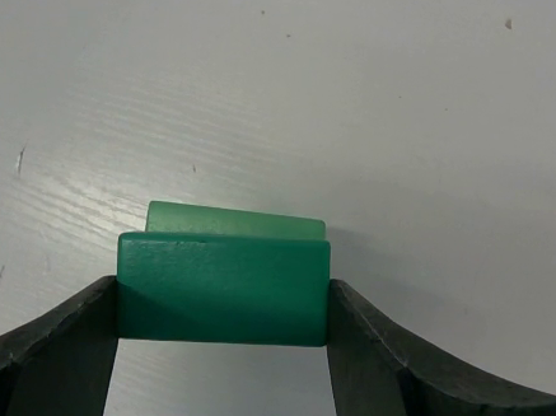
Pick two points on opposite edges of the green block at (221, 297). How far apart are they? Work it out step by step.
Actual size: about 2.9 cm
Opposite edges: (220, 340), (224, 235)
Apparent size = sqrt((224 - 220)^2 + (340 - 235)^2) = 105 px
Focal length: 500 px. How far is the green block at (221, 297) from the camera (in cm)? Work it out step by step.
Distance = focal length * actual size / apparent size = 500 * 2.9 / 105 = 13.8 cm
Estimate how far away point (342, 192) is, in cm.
22.0
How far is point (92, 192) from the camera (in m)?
0.23
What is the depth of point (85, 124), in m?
0.23
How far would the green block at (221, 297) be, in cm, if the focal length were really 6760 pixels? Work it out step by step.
Distance = focal length * actual size / apparent size = 6760 * 2.9 / 105 = 186.7 cm
